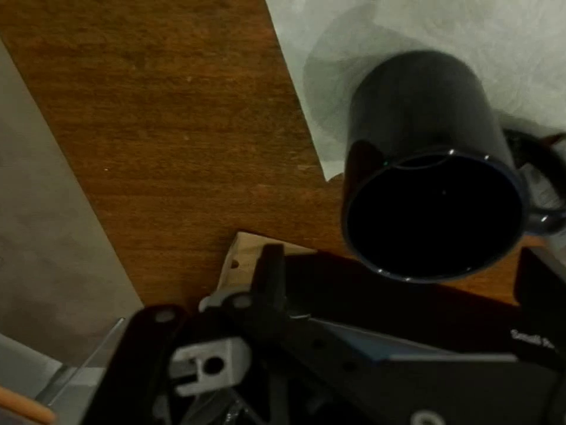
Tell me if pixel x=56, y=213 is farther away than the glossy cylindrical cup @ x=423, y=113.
yes
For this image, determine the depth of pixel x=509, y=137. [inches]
Around 9.2 in.
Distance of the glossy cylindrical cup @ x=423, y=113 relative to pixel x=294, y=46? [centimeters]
Roughly 9.0 cm in a straight line.
